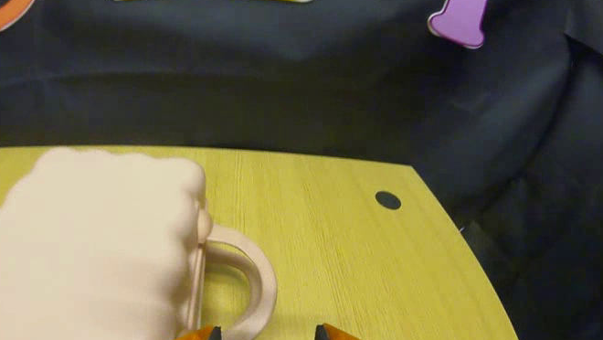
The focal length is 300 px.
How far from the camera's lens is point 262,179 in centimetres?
59.8

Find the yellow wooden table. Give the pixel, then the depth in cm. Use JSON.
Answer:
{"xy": [352, 260], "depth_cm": 46.9}

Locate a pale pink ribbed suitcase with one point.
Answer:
(78, 265)

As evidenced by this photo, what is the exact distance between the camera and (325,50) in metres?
0.511

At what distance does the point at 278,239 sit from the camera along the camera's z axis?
47.9 cm

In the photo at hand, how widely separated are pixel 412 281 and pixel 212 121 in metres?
0.507

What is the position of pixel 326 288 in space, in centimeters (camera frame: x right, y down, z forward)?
(4.2, 20.6, 41.2)

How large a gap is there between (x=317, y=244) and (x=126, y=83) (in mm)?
493

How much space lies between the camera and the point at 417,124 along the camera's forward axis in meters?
0.649

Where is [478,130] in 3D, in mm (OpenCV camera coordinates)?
(487, -141, 689)

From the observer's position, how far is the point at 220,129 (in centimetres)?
56.0

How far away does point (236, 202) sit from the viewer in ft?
1.748

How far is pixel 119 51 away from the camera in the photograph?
416mm

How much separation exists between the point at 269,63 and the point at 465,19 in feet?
1.506

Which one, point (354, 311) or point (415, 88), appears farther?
point (415, 88)

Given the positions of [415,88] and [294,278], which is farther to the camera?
[415,88]

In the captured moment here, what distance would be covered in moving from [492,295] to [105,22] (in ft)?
3.153

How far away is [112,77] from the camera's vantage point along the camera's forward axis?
439 millimetres

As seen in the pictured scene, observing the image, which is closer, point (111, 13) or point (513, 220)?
point (111, 13)
